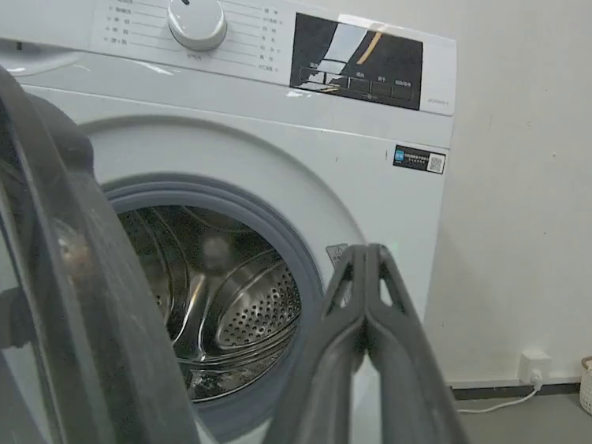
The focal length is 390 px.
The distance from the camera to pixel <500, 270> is 42 in.
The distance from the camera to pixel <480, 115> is 38 in.
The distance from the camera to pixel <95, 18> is 16 in.
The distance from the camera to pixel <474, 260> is 41 in.
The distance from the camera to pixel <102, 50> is 16 in.
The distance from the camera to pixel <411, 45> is 17 in.
